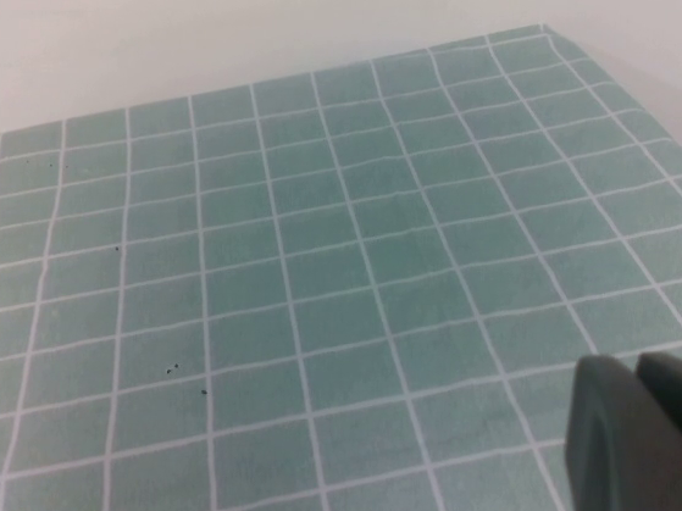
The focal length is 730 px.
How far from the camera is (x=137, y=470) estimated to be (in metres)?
0.279

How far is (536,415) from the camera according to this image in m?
0.285

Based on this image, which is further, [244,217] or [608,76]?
[608,76]

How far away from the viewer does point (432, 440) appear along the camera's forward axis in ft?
0.916

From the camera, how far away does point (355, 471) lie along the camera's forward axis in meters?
0.271

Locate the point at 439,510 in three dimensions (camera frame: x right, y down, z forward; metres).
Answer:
(0.035, 0.090, 0.258)

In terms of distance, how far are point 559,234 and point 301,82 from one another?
218 mm

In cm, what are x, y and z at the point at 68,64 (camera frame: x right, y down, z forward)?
(-17.3, -12.2, 47.6)

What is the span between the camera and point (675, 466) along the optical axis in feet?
0.266

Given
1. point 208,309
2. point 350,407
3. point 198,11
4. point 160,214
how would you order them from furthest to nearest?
1. point 198,11
2. point 160,214
3. point 208,309
4. point 350,407

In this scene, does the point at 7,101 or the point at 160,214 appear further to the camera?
the point at 7,101

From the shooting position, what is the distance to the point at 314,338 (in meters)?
0.324

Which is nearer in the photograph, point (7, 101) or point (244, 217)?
point (244, 217)

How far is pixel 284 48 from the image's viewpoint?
50.0cm

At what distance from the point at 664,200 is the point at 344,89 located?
0.212 metres

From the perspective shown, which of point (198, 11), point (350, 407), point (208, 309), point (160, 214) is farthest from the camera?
point (198, 11)

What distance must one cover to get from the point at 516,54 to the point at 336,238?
0.715 ft

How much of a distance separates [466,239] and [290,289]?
92 mm

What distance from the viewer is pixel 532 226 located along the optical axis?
37.3 cm

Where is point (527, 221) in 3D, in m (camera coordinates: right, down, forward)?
(0.095, -0.017, 0.376)

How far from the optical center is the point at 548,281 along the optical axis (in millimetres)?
341

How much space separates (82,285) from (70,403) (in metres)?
0.074
